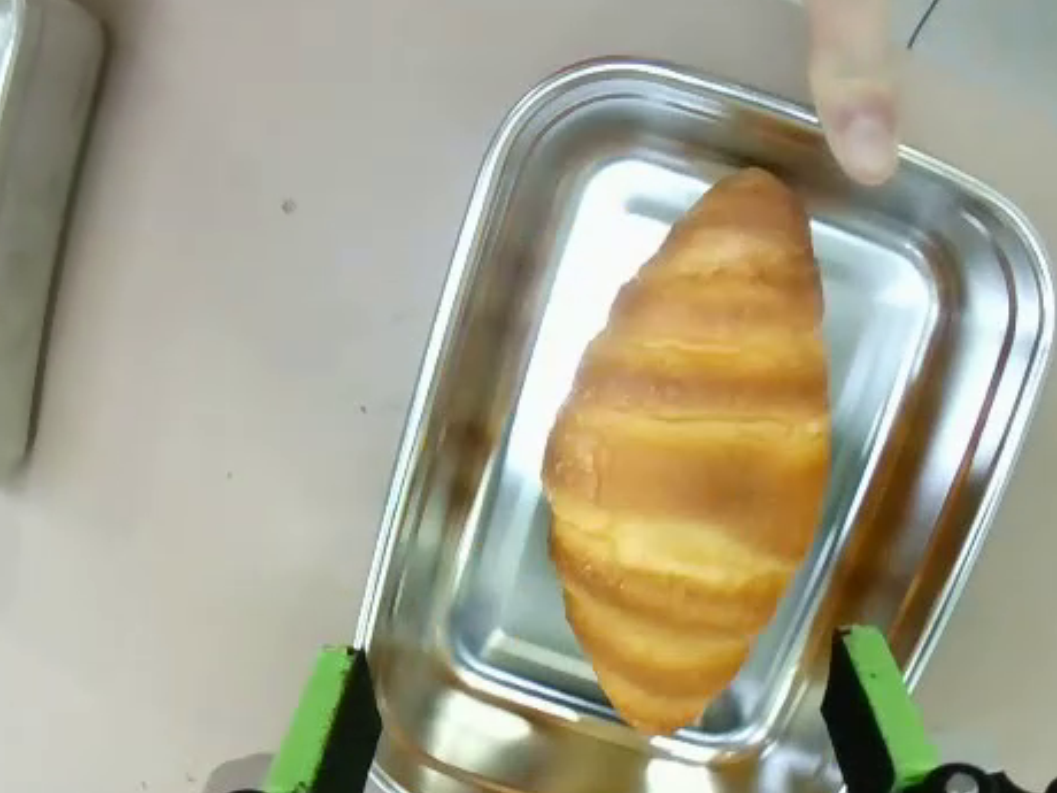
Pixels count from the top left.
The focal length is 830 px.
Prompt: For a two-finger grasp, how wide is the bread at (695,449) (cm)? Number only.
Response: 6.6

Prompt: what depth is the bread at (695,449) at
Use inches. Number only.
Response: 7.0

